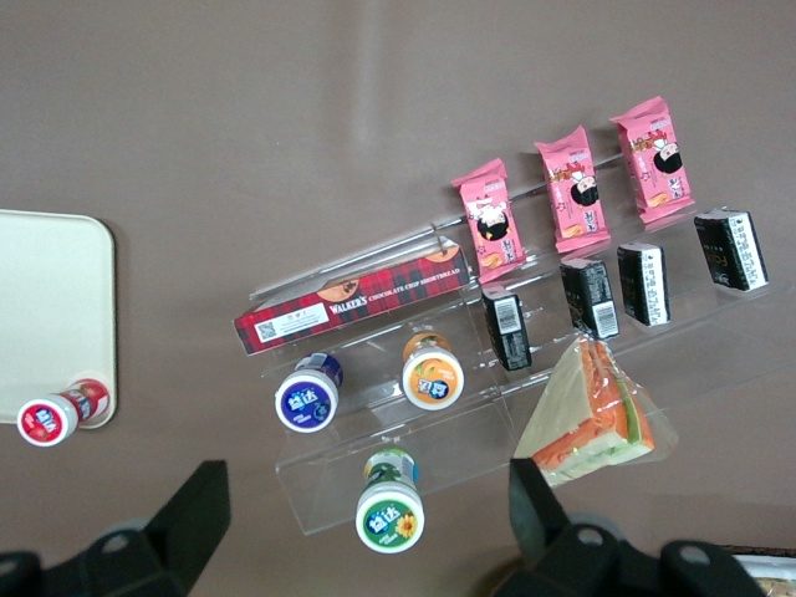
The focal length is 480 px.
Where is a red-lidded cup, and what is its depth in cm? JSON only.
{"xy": [51, 417], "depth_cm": 52.1}
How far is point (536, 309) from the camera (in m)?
0.583
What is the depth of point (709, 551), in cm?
8.8
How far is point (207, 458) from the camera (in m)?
0.635
